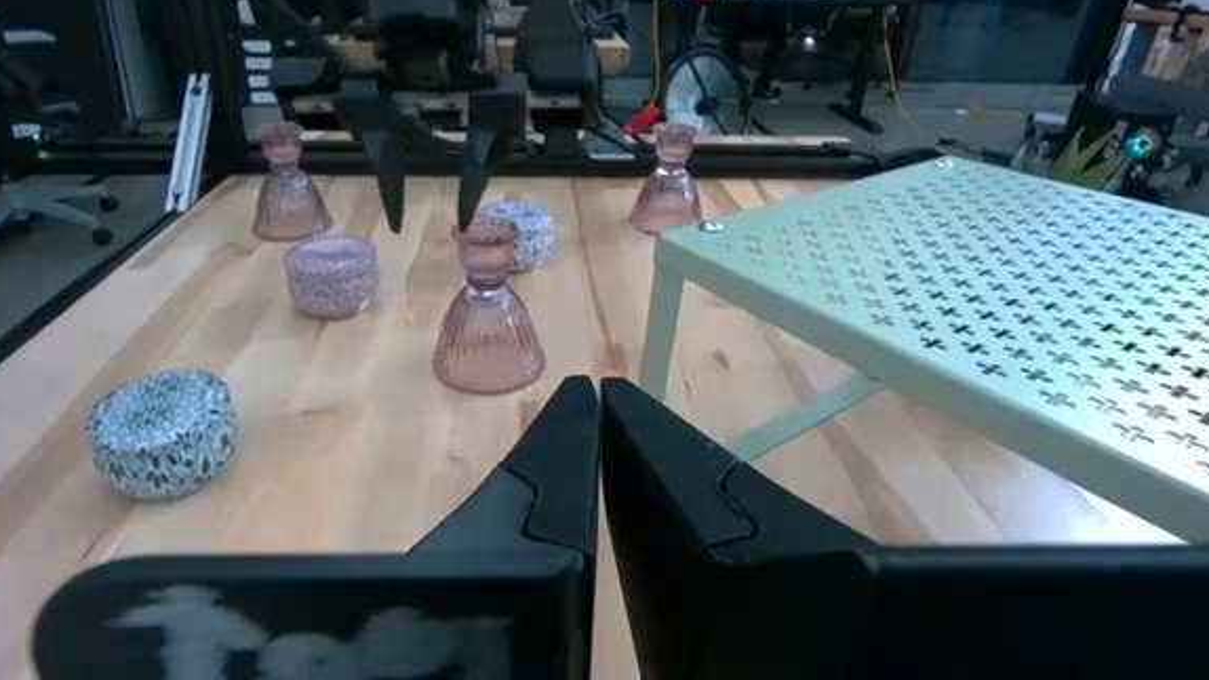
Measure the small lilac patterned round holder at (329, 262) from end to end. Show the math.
Actual size ≈ 6.0 cm
Opposite edges: (287, 282), (377, 272)
Size in pixels = √((377 - 287)² + (282 - 272)²) = 91 px
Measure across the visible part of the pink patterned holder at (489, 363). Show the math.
Actual size ≈ 10.0 cm
Opposite edges: (489, 220), (489, 392)
Size in pixels = 392 - 220 = 172 px
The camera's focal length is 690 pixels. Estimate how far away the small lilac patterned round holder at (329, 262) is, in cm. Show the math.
Distance = focal length · actual size / size in pixels = 690 · 6.0 / 91 = 45.5 cm
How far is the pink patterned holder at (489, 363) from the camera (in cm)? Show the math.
Distance = focal length · actual size / size in pixels = 690 · 10.0 / 172 = 40.1 cm
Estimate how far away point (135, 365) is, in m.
0.418
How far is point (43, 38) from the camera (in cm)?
297.6
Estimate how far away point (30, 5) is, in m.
2.990
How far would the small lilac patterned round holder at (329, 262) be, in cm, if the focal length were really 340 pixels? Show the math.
Distance = focal length · actual size / size in pixels = 340 · 6.0 / 91 = 22.4 cm
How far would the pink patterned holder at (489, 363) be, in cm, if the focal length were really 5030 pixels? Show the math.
Distance = focal length · actual size / size in pixels = 5030 · 10.0 / 172 = 292.4 cm
